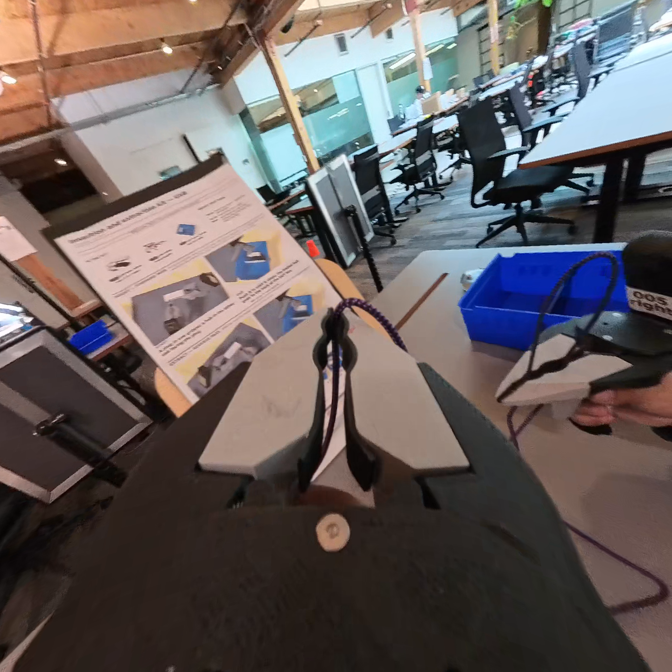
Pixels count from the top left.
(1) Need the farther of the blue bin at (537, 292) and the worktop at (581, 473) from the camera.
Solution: blue bin
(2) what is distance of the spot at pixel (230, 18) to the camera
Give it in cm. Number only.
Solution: 414.2
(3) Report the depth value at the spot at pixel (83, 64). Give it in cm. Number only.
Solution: 422.2
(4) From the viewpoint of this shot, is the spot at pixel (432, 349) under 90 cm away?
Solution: Yes.
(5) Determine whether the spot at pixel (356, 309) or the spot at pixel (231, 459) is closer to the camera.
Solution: spot at pixel (231, 459)
